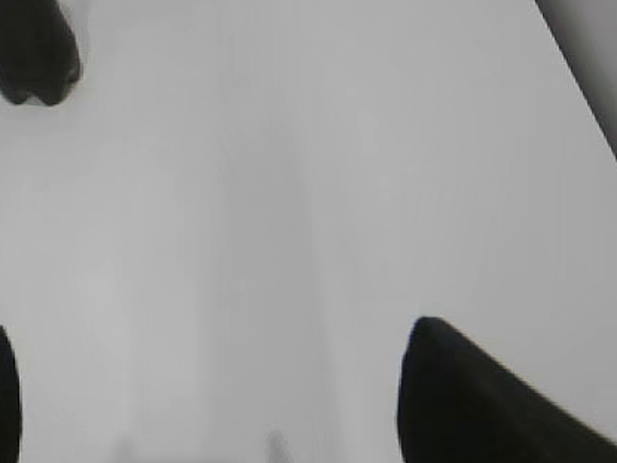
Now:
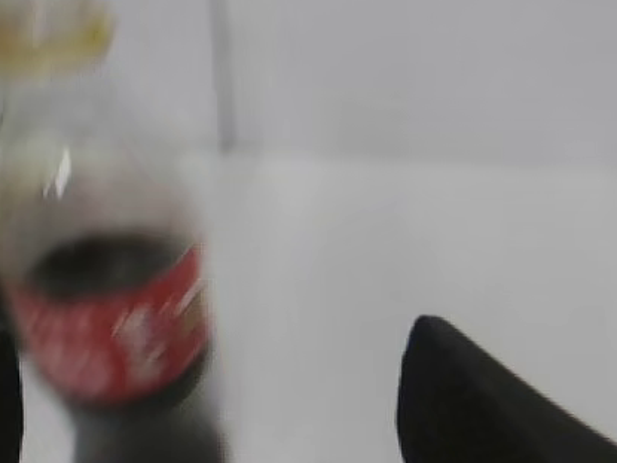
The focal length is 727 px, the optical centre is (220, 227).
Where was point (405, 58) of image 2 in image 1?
out of view
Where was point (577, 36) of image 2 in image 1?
out of view
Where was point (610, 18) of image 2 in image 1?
out of view
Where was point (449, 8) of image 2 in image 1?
out of view
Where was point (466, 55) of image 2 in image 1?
out of view
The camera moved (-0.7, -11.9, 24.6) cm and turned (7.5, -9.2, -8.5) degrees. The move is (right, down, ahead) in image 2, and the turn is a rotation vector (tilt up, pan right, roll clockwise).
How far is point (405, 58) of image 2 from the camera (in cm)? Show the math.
Same point in image 1: out of view, so can't triangulate
Estimated depth ~ 41.7 cm
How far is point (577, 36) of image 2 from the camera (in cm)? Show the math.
Same point in image 1: out of view, so can't triangulate
Estimated depth ~ 39.3 cm
